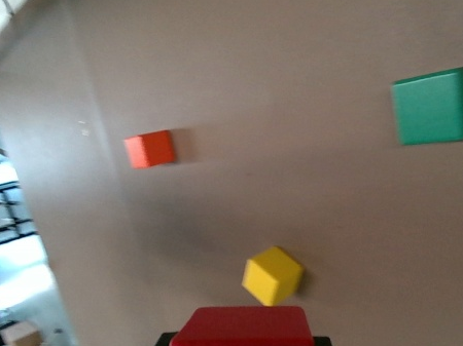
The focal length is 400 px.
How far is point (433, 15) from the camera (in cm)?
31.4
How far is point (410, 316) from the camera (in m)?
0.42
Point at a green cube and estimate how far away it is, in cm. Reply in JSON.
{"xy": [438, 107], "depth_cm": 28.4}
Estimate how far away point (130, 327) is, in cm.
101.1
